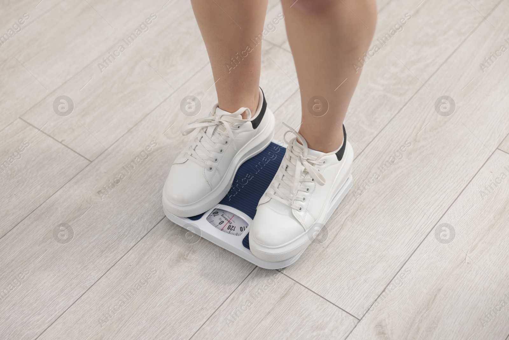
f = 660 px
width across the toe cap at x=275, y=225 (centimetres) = 8.1
